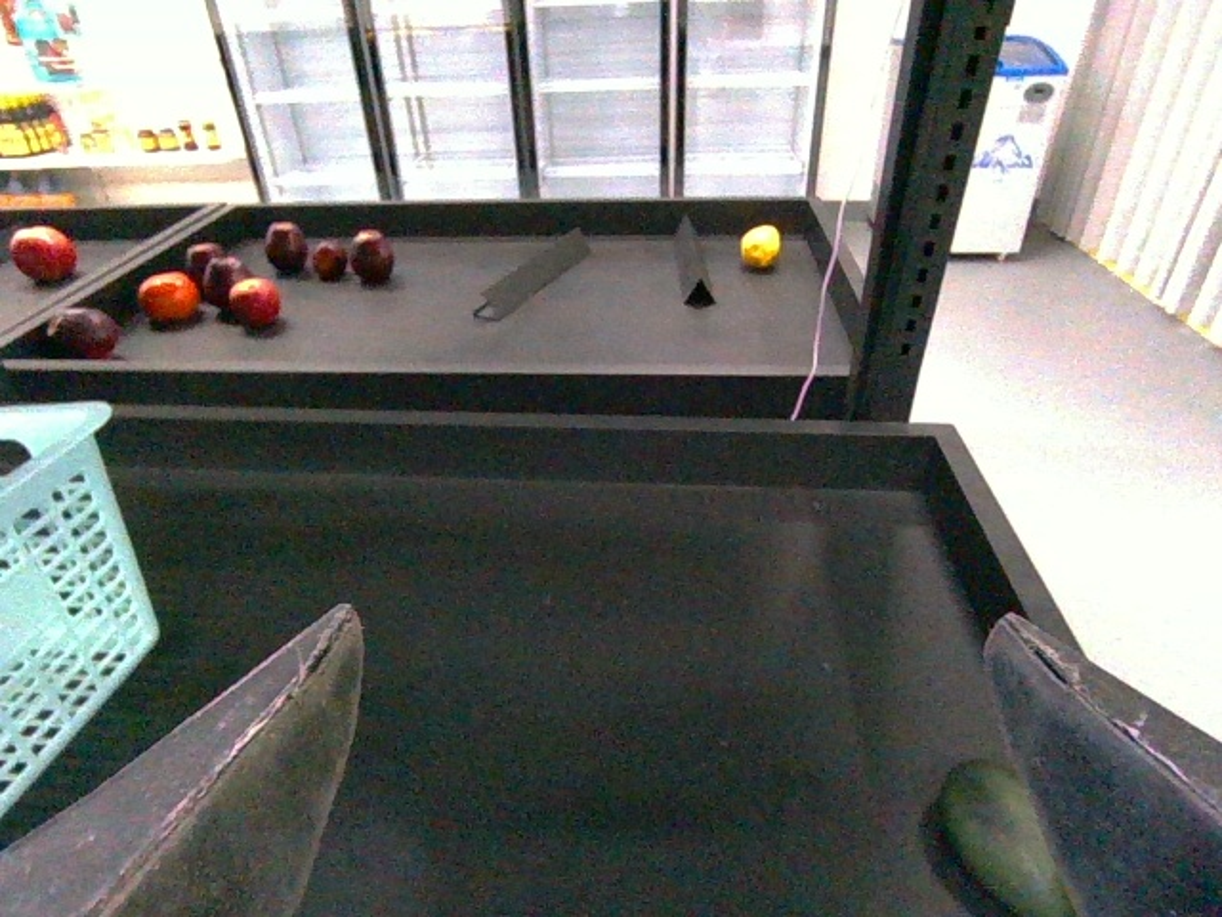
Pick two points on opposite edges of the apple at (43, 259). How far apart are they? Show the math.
Physical size ≈ 10.1 cm
Edge pixels: (43, 226), (43, 281)
Size in the image = 281 − 226 = 55 px
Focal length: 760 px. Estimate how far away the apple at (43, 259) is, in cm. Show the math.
Distance = focal length × physical size / size in the image = 760 × 10.1 / 55 = 139.6 cm
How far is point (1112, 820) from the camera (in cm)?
7.8
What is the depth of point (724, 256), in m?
1.403
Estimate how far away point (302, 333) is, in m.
1.169
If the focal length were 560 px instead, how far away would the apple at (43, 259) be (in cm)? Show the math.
Distance = focal length × physical size / size in the image = 560 × 10.1 / 55 = 102.8 cm
